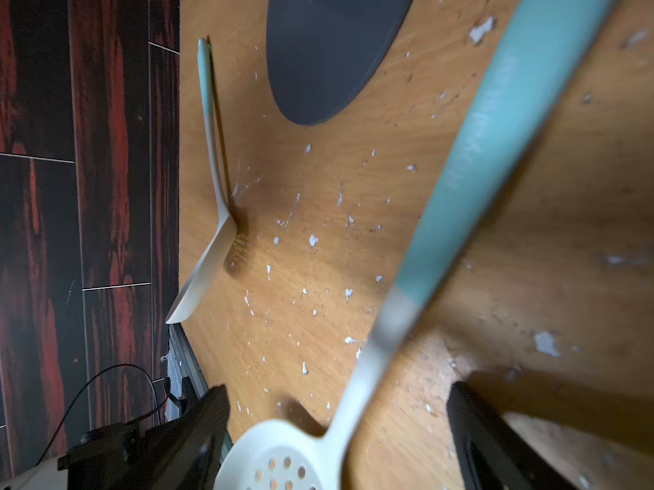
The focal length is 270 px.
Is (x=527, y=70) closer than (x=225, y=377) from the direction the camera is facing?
Yes

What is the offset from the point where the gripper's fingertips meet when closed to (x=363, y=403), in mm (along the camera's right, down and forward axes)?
(15, 18, 31)

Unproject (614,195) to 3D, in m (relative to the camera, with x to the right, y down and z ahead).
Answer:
(0.068, -0.011, 0.064)

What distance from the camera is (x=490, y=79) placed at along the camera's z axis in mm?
76

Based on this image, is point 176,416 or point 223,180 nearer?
point 223,180

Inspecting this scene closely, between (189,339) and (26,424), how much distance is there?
382mm

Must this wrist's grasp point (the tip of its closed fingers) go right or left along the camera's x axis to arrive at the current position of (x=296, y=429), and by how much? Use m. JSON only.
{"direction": "left", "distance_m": 0.020}

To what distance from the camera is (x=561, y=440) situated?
0.243 ft

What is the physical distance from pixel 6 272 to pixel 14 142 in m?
0.207

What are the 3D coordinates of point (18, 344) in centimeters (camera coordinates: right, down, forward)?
(-56.2, 16.8, 50.8)

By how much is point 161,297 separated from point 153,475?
66.8cm

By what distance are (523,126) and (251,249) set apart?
8.33 inches

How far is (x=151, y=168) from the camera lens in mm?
576

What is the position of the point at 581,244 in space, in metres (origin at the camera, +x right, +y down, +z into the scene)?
(0.065, 0.000, 0.069)

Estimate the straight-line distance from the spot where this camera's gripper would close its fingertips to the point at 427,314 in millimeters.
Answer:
46

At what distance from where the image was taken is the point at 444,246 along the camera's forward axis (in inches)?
3.63

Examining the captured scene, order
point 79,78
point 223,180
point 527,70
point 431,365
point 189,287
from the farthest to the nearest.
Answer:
point 79,78
point 223,180
point 189,287
point 431,365
point 527,70

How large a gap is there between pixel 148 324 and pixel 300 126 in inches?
25.69

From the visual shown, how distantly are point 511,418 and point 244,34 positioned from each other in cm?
30.3

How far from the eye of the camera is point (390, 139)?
117mm

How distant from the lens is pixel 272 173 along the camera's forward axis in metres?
0.207

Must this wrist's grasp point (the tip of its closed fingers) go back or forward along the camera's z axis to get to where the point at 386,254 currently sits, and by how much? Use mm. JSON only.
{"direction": "forward", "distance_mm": 25}

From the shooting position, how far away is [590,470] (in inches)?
2.74

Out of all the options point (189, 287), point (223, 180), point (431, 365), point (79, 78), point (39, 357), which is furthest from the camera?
point (39, 357)

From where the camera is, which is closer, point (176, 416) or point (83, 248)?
point (176, 416)

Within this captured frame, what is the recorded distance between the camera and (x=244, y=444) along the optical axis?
0.176 meters

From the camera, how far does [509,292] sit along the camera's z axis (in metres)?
0.083
